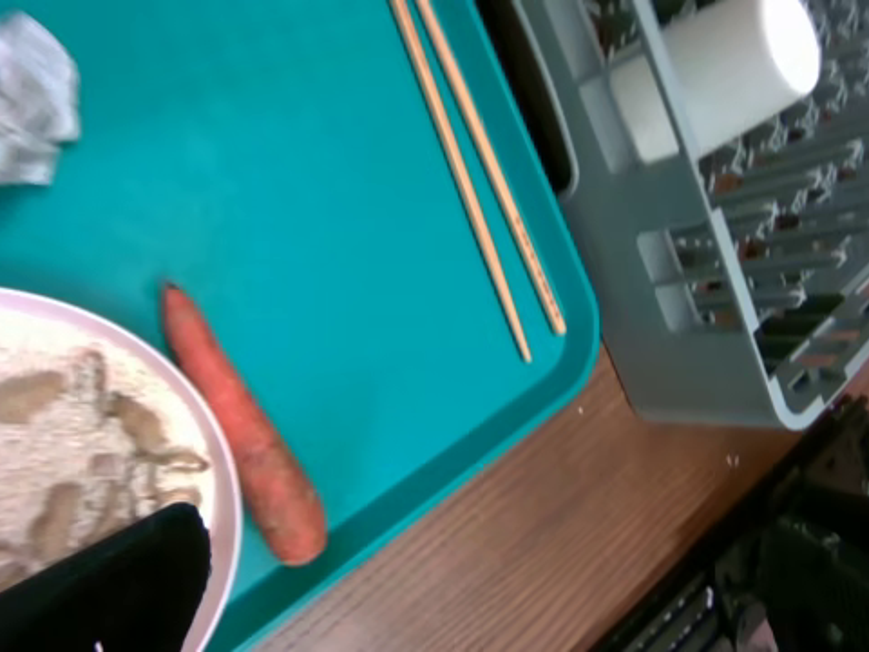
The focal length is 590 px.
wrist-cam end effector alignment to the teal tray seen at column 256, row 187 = Left: 105 millimeters and up: 12 millimeters.
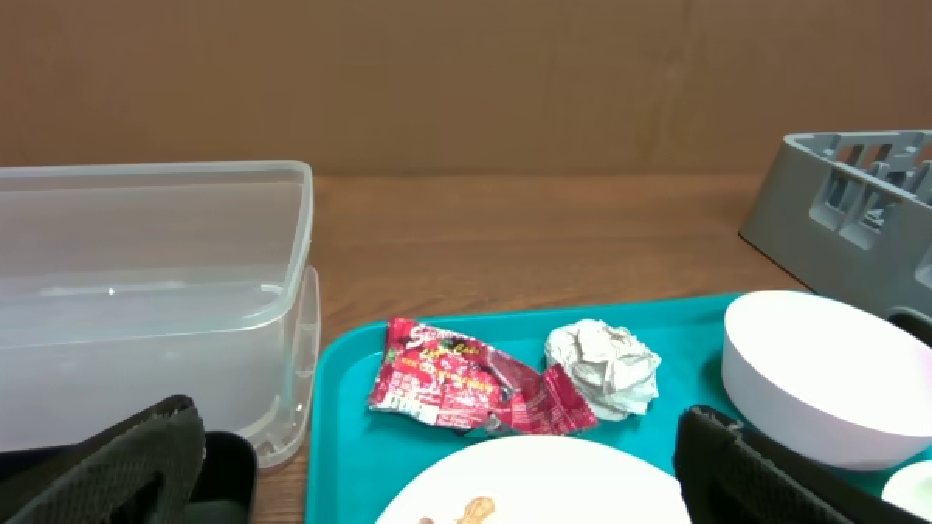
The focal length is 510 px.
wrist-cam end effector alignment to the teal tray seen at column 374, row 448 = Left: 37 millimeters and down: 154 millimeters.
